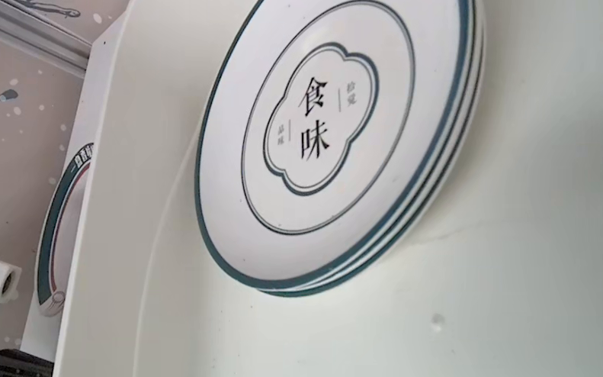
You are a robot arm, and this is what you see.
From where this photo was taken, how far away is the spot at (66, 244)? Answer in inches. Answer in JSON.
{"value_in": 21.6}
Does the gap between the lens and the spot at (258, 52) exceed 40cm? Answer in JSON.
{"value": false}
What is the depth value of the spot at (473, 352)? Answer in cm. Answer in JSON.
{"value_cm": 19.0}
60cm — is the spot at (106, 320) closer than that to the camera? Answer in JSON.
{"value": true}
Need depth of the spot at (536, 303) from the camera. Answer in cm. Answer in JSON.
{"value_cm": 18.3}
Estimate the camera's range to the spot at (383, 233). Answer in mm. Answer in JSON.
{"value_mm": 202}
